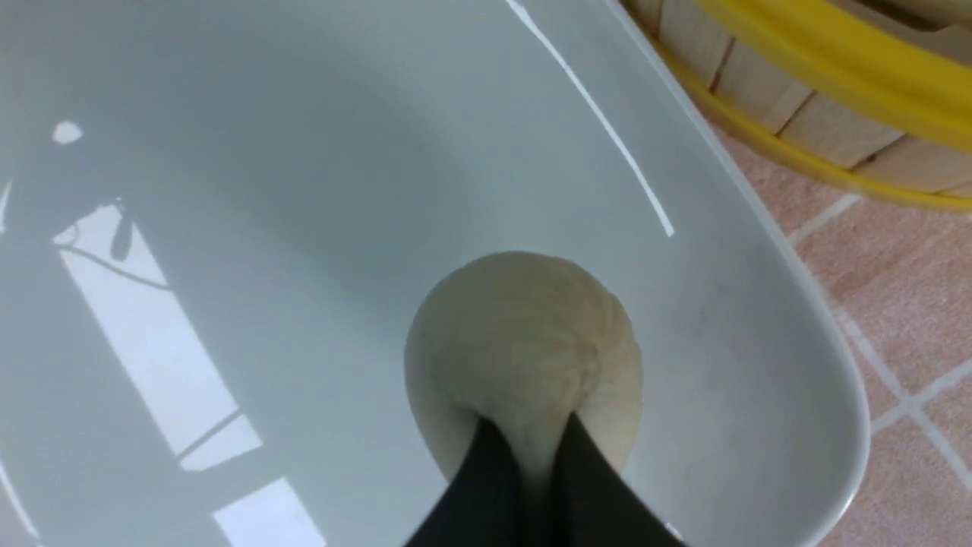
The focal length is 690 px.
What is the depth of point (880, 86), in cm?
12.0
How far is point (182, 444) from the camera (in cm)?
20.4
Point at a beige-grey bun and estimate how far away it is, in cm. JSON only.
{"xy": [525, 354], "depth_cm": 10.7}
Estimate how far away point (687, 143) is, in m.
0.166
